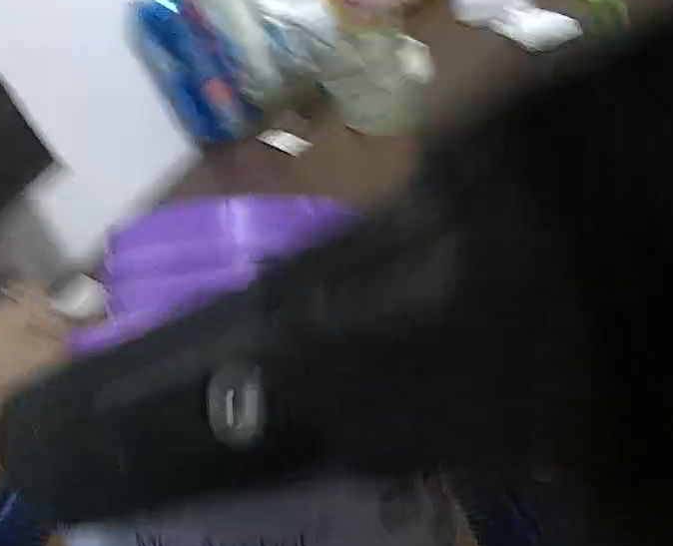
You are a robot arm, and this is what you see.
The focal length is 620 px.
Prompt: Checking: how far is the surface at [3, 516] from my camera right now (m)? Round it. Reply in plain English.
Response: Seen from the camera, the surface at [3, 516] lies at a depth of 0.07m.

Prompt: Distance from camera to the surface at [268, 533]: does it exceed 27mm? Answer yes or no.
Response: yes

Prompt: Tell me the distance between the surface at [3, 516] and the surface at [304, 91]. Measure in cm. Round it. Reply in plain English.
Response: Measured in 3D, the distance from the surface at [3, 516] to the surface at [304, 91] is 57cm.

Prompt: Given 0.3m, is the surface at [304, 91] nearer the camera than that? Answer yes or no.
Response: no

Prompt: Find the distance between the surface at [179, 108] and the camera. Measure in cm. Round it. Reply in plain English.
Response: The surface at [179, 108] is at a depth of 57cm.

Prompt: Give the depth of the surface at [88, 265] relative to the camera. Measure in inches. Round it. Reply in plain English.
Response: The surface at [88, 265] appears at a camera distance of 21in.

